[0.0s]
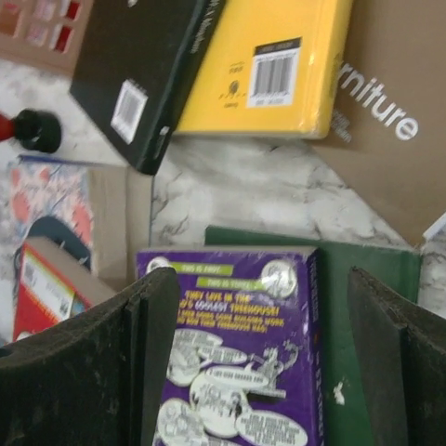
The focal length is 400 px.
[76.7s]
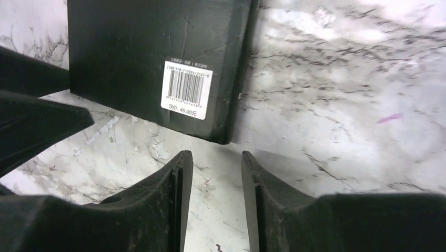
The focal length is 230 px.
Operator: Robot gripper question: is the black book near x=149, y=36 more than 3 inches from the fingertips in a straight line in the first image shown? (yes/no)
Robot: Yes
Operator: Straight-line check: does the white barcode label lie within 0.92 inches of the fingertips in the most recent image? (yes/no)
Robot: No
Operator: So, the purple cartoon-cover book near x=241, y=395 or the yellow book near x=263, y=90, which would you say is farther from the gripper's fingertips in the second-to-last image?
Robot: The purple cartoon-cover book
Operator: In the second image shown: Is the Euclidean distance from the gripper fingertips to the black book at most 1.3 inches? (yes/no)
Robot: No
